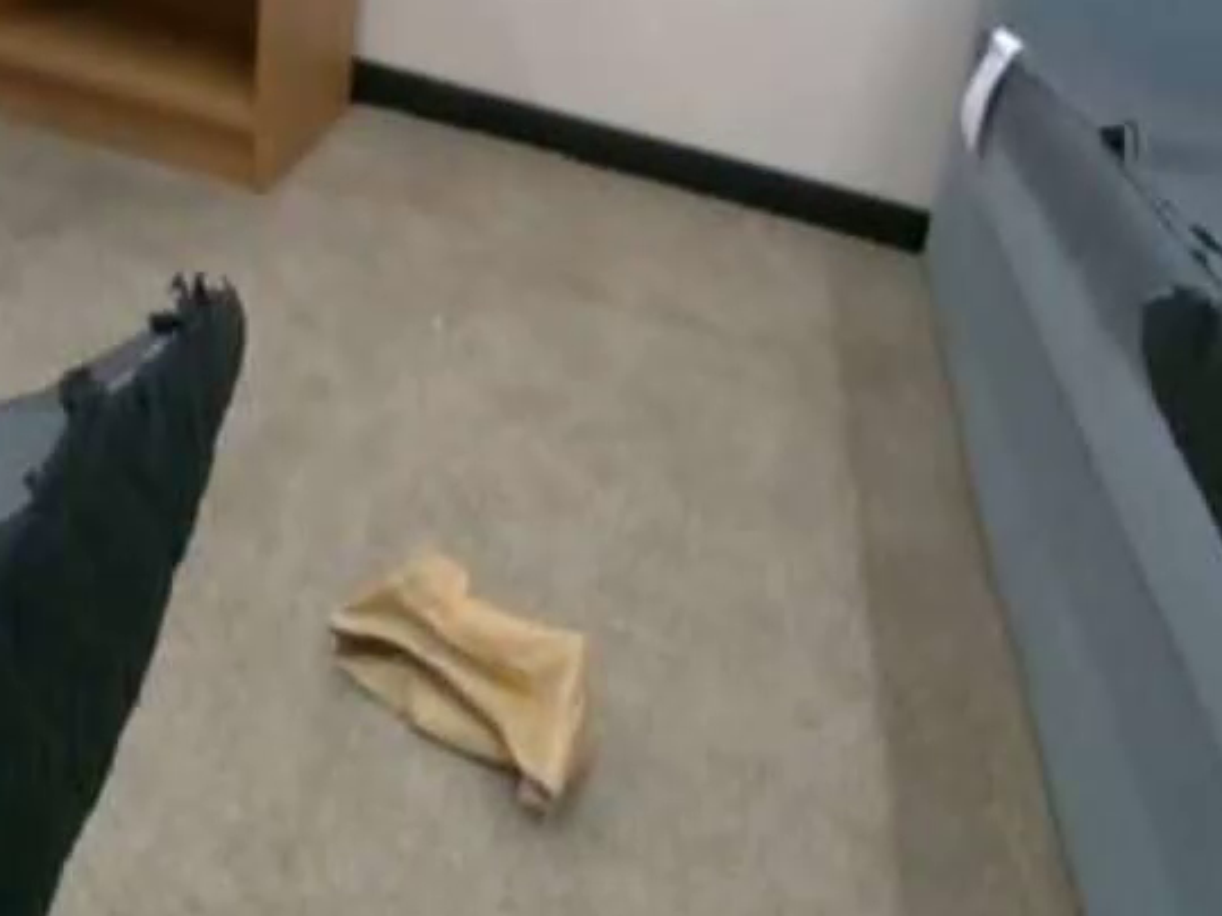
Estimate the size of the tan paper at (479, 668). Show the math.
Real size ≈ 16.8 cm
Endpoints: (368, 591), (586, 743)
Size in pixels = √((586 - 368)² + (743 - 591)²) = 266 px
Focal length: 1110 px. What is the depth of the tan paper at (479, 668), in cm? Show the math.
Depth = focal length · real size / size in pixels = 1110 · 16.8 / 266 = 70.1 cm
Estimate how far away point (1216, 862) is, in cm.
52.6
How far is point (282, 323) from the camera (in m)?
1.074
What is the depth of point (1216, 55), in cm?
124.2
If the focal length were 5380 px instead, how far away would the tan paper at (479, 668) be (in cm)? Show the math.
Depth = focal length · real size / size in pixels = 5380 · 16.8 / 266 = 339.8 cm
